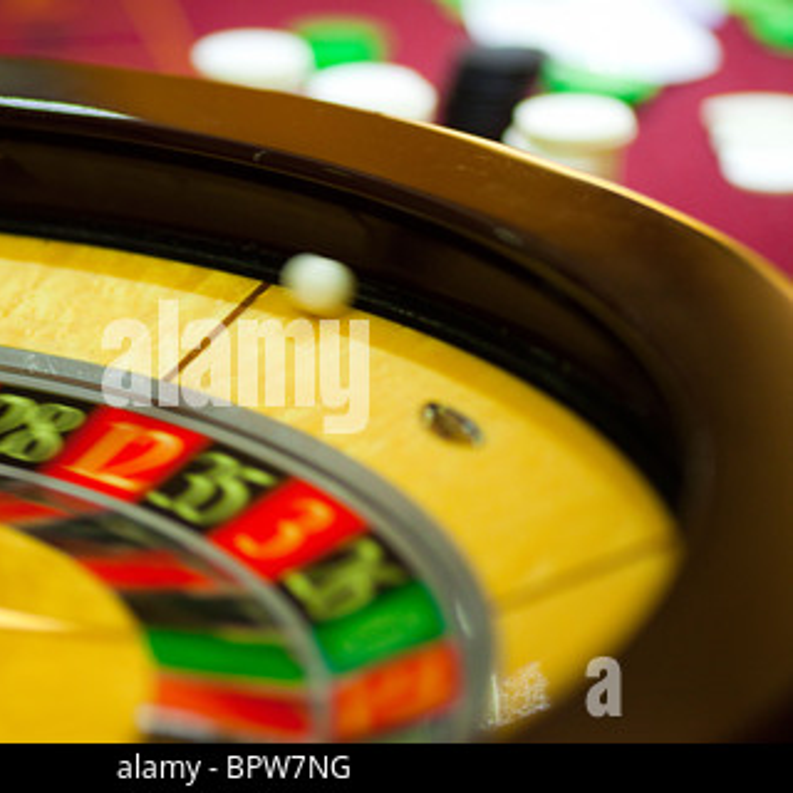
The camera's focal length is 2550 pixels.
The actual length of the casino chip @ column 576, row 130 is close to 3.7 cm.
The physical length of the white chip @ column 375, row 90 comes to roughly 4.1 cm.
